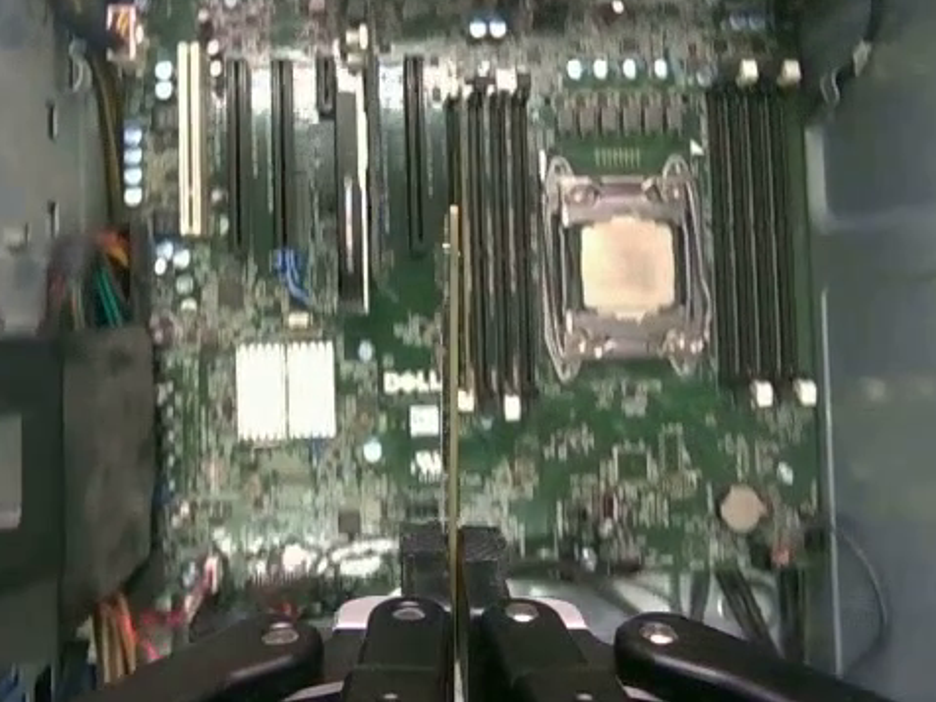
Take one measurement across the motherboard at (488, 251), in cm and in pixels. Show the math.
Actual span ≈ 30.9 cm
Edges: (147, 278), (805, 226)
Span in pixels = √((805 − 147)² + (278 − 226)²) = 660 px
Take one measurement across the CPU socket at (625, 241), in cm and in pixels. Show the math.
Actual span ≈ 8.4 cm
Edges: (624, 178), (627, 359)
Span in pixels = √((627 − 624)² + (359 − 178)²) = 181 px
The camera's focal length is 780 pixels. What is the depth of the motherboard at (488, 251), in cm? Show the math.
Depth = focal length × actual span ÷ span in pixels = 780 × 30.9 ÷ 660 = 36.5 cm
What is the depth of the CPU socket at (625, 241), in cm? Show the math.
Depth = focal length × actual span ÷ span in pixels = 780 × 8.4 ÷ 181 = 36.2 cm
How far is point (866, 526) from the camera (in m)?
0.335
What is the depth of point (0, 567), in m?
0.222
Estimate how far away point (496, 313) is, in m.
0.360
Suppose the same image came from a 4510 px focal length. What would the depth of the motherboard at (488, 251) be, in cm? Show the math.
Depth = focal length × actual span ÷ span in pixels = 4510 × 30.9 ÷ 660 = 211.2 cm
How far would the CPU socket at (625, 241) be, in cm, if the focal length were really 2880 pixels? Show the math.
Depth = focal length × actual span ÷ span in pixels = 2880 × 8.4 ÷ 181 = 133.7 cm
